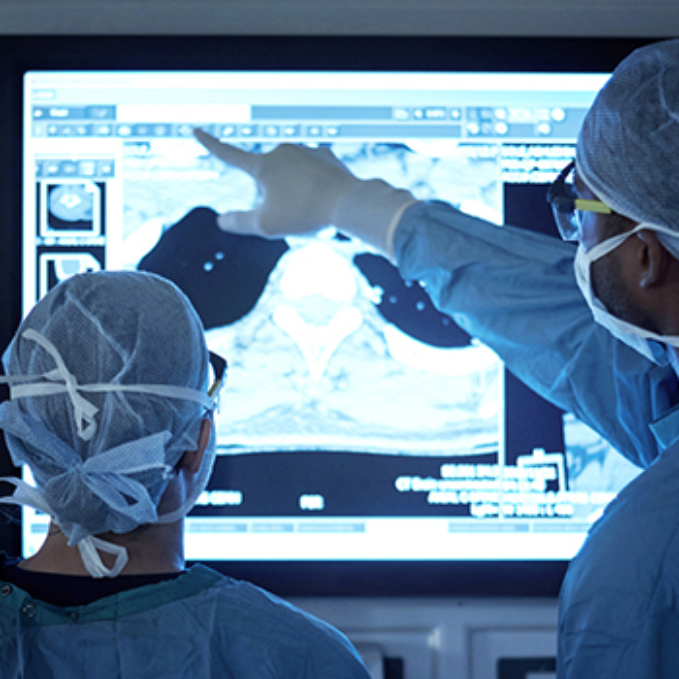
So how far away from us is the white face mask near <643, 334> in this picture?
0.97 metres
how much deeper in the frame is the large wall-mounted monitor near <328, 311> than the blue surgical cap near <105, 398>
0.44 metres
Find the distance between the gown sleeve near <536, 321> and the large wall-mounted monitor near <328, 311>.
0.31 metres
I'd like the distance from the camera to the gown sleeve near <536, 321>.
1.16 metres
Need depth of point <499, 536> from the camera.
1.37 metres
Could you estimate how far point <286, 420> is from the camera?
1.38 metres
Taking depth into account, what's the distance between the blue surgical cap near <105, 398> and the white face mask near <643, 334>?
0.45 metres
